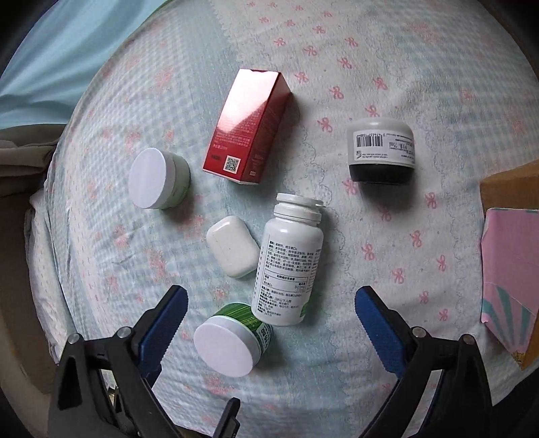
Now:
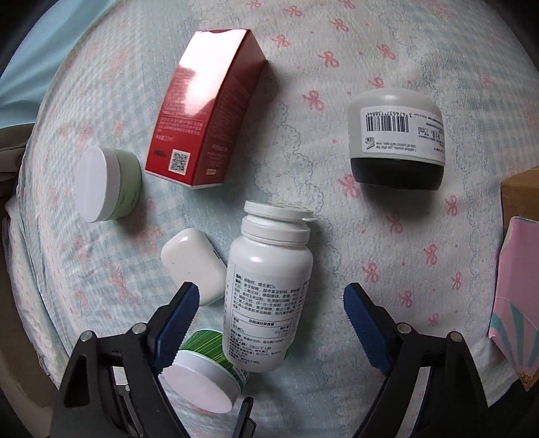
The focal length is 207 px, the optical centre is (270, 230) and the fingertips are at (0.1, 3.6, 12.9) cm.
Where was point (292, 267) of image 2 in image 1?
[308, 236]
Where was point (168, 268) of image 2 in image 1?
[211, 246]
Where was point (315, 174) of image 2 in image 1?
[326, 178]
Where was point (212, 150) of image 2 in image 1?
[254, 158]
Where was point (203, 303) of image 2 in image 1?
[238, 274]
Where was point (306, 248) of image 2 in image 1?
[319, 227]
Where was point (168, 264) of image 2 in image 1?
[212, 242]
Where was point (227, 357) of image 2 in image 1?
[256, 314]
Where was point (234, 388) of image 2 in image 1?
[257, 349]
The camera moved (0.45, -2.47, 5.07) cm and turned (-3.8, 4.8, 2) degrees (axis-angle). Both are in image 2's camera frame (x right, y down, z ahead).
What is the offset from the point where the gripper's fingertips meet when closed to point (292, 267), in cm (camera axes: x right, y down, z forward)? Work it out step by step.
In image 1: (308, 236)
Lens distortion: small
Without the rotation = (308, 236) rotated by (3.8, -4.8, -2) degrees = (290, 221)
Parallax in y = 221 − 267 = -46 px
Pixels from centre = 221 − 230 = -9 px
Depth = (focal length × move down − pixels from centre × move ahead) / parallax = (207 × (-2.47) − (-9) × 5.07) / (-46) = (-511.29 − (-45.63)) / (-46) = -465.66 / (-46) = 10.1 cm
Right of the camera = (x − centre x) × depth / focal length = (292 − 270) × 10.1 / 207 = 1.1 cm
Down from the camera = (y − centre y) × depth / focal length = (267 − 230) × 10.1 / 207 = 1.8 cm
From the fingertips = (right, down, depth) − fingertips = (1.1, 1.8, 10.1) − (0.1, 3.6, 12.9) = (1.0, -1.8, -2.8) cm
Would the fingertips close on that exact spot? no
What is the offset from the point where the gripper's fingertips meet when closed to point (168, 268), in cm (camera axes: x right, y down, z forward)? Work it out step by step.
In image 1: (211, 246)
Lens distortion: too large to triangulate
Depth ≈ 14.4 cm
Right of the camera ≈ -7.8 cm
Down from the camera ≈ 2.9 cm
From the fingertips = (right, down, depth) − fingertips = (-7.8, 2.9, 14.4) − (0.1, 3.6, 12.9) = (-7.9, -0.7, 1.5) cm
Would the fingertips close on that exact spot? no
